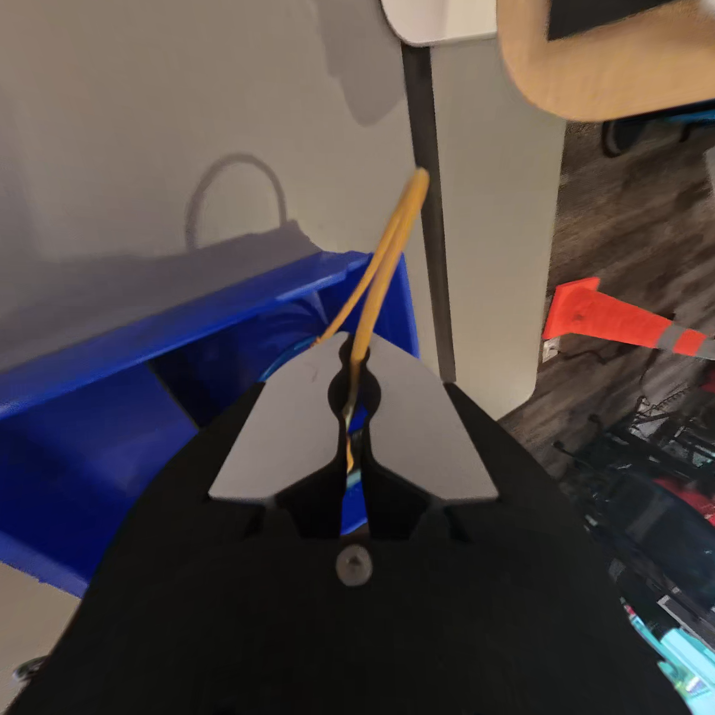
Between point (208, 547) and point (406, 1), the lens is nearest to point (208, 547).
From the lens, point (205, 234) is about 0.207 meters away.
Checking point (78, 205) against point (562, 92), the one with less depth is point (562, 92).
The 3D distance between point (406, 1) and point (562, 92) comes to 0.150 meters.
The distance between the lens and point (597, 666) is 0.040 meters.
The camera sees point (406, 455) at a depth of 0.072 meters.
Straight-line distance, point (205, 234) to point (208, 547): 0.209 meters.
